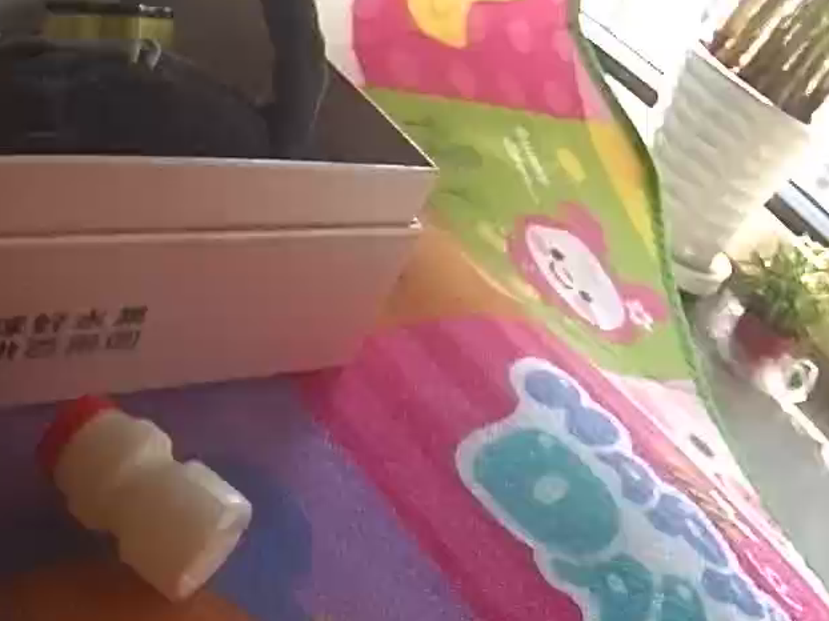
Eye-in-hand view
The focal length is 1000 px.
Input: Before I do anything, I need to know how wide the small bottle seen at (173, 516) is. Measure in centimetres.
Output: Looks like 2.2 centimetres.
